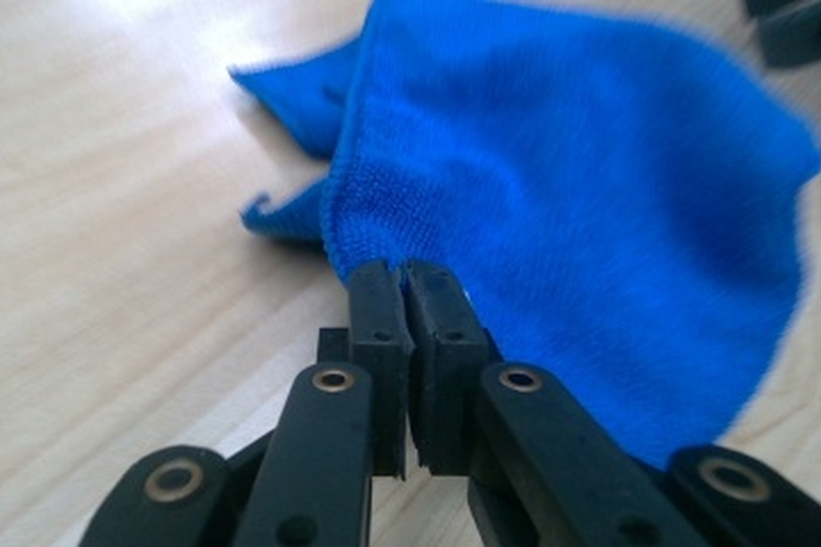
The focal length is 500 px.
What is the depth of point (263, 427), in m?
0.13
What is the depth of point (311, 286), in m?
0.16
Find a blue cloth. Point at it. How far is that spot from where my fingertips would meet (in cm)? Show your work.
Where the fingertips would meet: pixel (392, 301), depth ≈ 11.2 cm
Blue cloth: pixel (573, 160), depth ≈ 15.9 cm
Ahead = object depth - fingertip depth = 15.9 - 11.2 = 4.7 cm
Right of the fingertips ≈ 6.3 cm
Down from the fingertips ≈ -4.3 cm
Total distance = sqrt(ahead^2 + right^2 + down^2) = sqrt(4.7^2 + 6.3^2 + (-4.3)^2) = 9.0 cm
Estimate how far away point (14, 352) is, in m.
0.14
